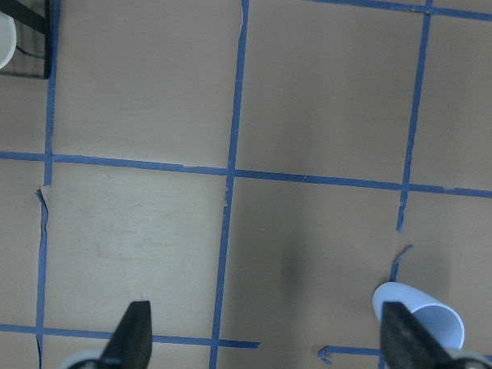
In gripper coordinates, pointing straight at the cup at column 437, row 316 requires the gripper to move down.
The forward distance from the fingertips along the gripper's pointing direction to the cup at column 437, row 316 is 29 cm.
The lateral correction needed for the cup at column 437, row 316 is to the right.
